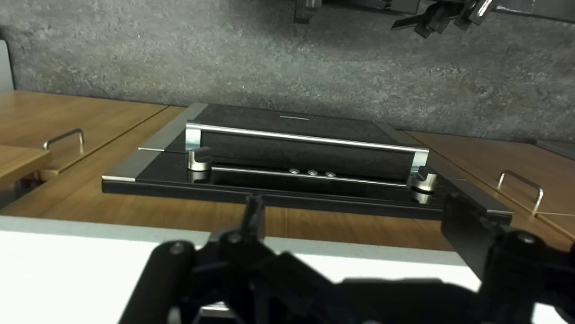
(1) Of the glossy black oven at (291,155) and the point at (320,41), which has the smaller depth?
Solution: the glossy black oven at (291,155)
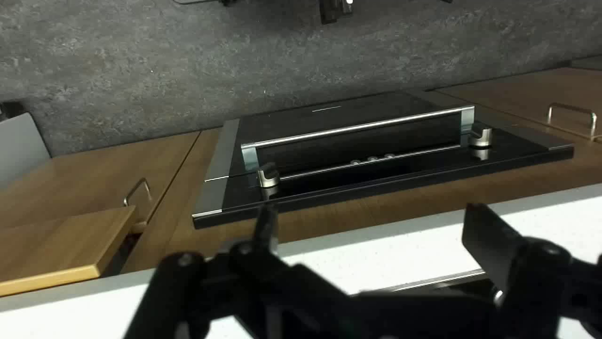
(2) Of the white worktop at (339,269) and the point at (445,90), which has the smaller depth?
Solution: the white worktop at (339,269)
